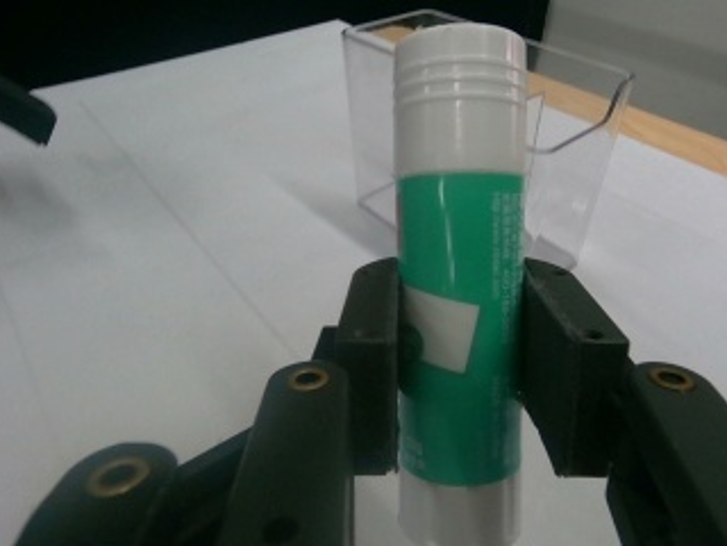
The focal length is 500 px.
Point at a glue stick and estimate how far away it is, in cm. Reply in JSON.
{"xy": [460, 62], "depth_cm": 8.7}
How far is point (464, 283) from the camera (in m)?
0.089
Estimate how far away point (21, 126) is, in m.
0.277
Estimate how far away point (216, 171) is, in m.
0.336
